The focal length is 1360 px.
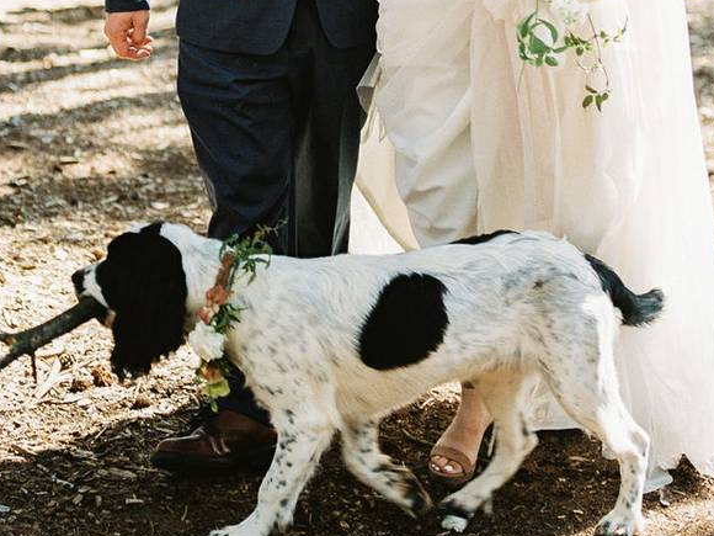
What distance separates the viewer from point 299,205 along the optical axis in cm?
497

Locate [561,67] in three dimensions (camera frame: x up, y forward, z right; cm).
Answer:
(67, 455, 68)

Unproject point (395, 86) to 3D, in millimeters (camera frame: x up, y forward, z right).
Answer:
(620, 4684, 133)

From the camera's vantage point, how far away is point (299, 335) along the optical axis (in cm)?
416

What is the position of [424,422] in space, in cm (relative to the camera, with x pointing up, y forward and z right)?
(-61, 542, 27)

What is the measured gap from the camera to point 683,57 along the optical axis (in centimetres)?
473

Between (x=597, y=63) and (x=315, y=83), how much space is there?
0.96 meters

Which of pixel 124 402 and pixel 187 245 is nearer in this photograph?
pixel 187 245

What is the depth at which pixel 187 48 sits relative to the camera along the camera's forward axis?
469cm

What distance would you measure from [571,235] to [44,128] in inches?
199

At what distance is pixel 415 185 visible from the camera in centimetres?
482

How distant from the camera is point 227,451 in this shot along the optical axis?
480 centimetres

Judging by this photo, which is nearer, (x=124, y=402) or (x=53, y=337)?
(x=53, y=337)

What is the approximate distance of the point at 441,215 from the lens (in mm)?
4876

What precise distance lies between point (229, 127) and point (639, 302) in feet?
4.92

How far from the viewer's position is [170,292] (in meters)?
4.09

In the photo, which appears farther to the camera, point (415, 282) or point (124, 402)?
point (124, 402)

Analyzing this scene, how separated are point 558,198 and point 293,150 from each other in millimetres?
965

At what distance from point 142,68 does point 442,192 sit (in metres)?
5.98

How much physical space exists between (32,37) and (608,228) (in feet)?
24.5

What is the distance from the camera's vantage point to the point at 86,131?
895 cm
